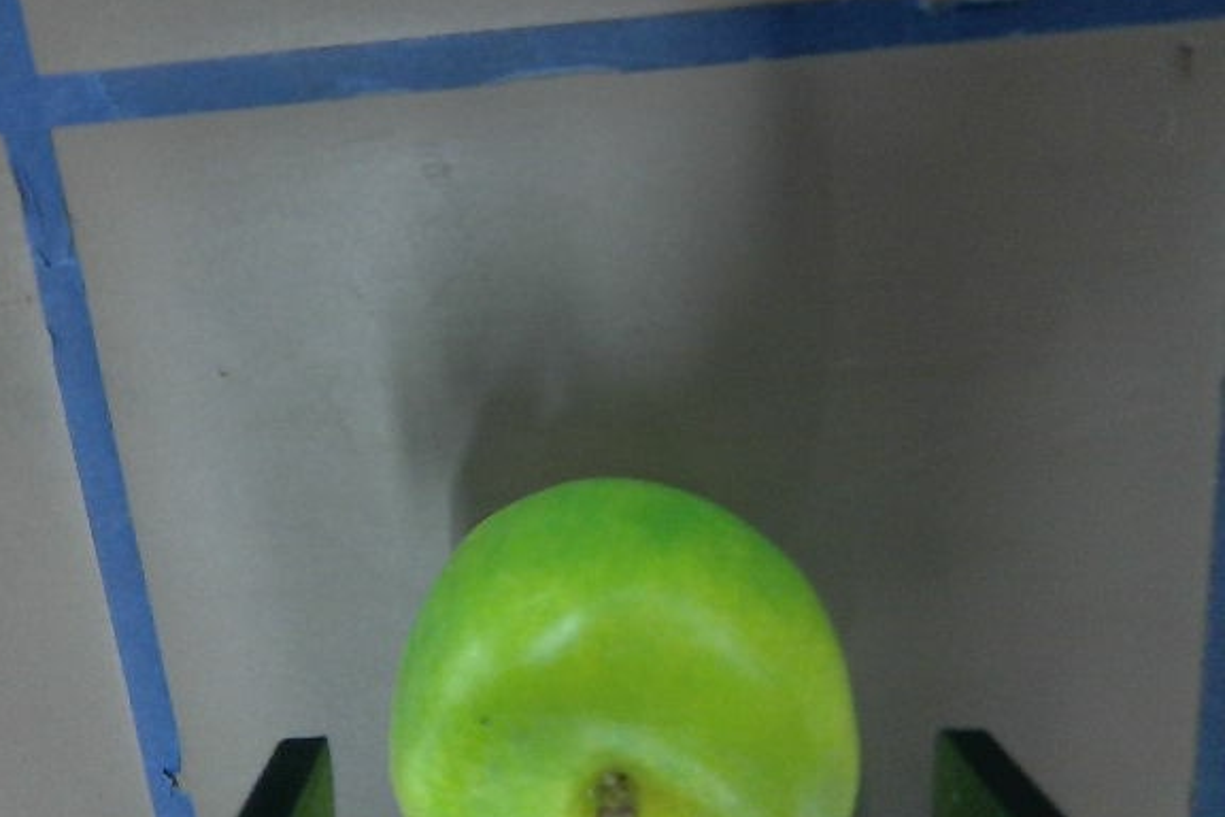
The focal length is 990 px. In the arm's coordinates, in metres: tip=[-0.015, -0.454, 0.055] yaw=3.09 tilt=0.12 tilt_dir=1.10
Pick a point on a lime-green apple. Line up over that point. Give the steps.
Lime-green apple: pixel (626, 707)
Going straight down, the gripper lands at: (626, 755)
Gap right in the picture ≈ 0.000 m
Gap up in the picture ≈ 0.011 m
Picture right, in the arm's axes = (cos(yaw), sin(yaw)) = (cos(3.09), sin(3.09)) = (-0.999, 0.052)
Picture up, in the arm's axes = (-sin(yaw), cos(yaw)) = (-0.052, -0.999)
Move = gap right × picture right + gap up × picture up = 0.000 × (-0.999, 0.052) + 0.011 × (-0.052, -0.999) = (-0.001, -0.011) m
New position = tip + move = (-0.015, -0.454) + (-0.001, -0.011) = (-0.016, -0.465) m
Length of the move = √((-0.001)² + (-0.011)²) = 0.011 m
Already lined up (within 0.02 m)? 0.011 < 0.02, so yes
